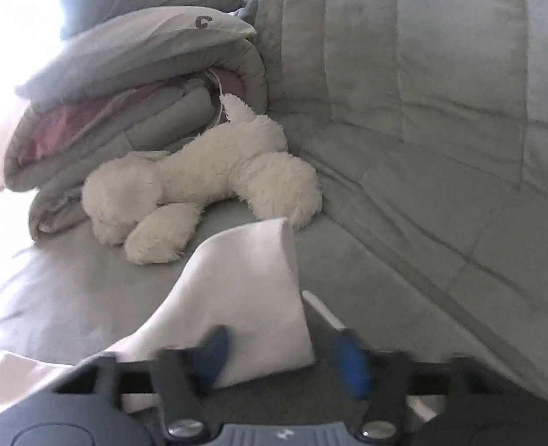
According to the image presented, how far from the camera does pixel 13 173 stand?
0.452 meters

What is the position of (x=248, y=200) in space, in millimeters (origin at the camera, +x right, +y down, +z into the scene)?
(-28, -24, 354)

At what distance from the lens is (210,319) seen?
0.141 m

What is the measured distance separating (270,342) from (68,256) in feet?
1.297

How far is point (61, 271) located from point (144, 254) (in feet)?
0.506

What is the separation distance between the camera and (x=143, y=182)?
358 mm

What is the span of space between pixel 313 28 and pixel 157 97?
0.917ft

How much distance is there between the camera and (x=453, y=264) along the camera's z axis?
0.203 meters

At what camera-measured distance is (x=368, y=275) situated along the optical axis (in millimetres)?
233

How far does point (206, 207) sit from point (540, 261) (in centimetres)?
33.9

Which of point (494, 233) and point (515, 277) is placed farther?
point (494, 233)

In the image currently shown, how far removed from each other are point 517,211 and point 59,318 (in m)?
0.433

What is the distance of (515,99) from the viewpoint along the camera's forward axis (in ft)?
0.603

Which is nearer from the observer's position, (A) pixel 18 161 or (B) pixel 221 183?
(B) pixel 221 183

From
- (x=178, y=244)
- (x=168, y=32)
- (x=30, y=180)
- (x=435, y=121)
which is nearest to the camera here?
(x=435, y=121)

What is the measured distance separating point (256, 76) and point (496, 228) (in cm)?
50.3

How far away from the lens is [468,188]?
0.757ft

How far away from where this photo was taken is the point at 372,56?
331mm

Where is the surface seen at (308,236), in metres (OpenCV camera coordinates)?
(0.031, 0.012, 0.299)

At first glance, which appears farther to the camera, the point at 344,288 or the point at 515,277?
the point at 344,288

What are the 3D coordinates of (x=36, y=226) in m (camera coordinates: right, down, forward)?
(-0.432, -0.005, 0.487)

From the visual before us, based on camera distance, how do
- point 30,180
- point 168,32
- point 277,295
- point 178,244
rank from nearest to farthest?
point 277,295 < point 178,244 < point 168,32 < point 30,180

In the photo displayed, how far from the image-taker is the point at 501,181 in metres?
0.212
